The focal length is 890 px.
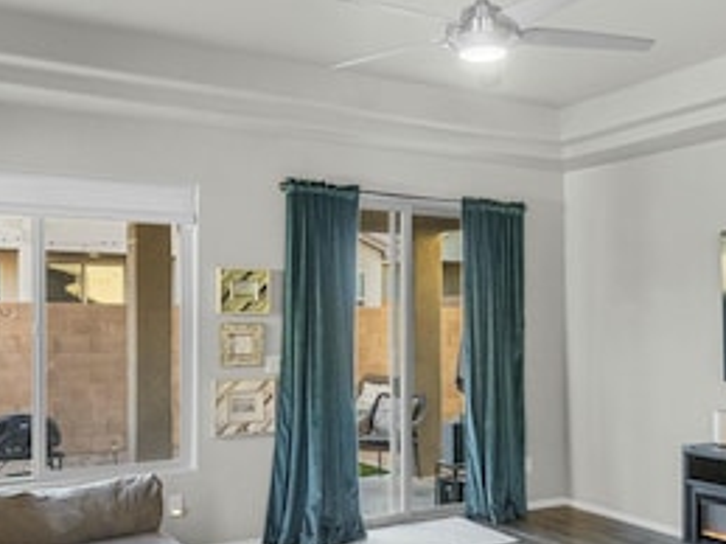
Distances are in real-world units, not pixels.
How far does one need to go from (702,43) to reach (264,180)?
273cm

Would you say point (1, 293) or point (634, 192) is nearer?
point (1, 293)

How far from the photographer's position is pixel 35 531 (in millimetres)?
3873

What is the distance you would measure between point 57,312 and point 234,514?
1628mm

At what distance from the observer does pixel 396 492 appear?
628cm

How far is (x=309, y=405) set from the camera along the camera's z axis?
18.5 ft

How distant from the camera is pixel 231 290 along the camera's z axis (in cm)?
563

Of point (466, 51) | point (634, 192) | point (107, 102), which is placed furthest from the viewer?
point (634, 192)

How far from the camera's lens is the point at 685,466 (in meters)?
5.09

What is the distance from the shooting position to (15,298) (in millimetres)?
5216

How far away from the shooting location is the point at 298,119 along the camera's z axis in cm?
555

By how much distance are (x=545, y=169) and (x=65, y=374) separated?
3.72 metres

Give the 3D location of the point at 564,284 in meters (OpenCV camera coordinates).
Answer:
(1.58, 0.11, 6.80)

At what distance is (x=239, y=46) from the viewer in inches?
199

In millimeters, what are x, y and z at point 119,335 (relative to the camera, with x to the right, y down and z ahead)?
(-1464, 394, 5499)

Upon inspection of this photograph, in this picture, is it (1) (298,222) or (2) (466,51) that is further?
(1) (298,222)

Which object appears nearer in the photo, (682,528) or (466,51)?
(466,51)

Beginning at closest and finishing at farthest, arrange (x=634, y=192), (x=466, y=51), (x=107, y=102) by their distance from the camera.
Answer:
(x=466, y=51)
(x=107, y=102)
(x=634, y=192)

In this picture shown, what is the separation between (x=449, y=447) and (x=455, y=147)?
86.7 inches

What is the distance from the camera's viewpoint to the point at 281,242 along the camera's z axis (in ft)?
19.0

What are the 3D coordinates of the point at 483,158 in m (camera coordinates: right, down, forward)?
(0.89, -0.81, 6.47)

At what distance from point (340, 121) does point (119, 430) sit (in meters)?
2.33

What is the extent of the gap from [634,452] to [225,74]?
3703 millimetres
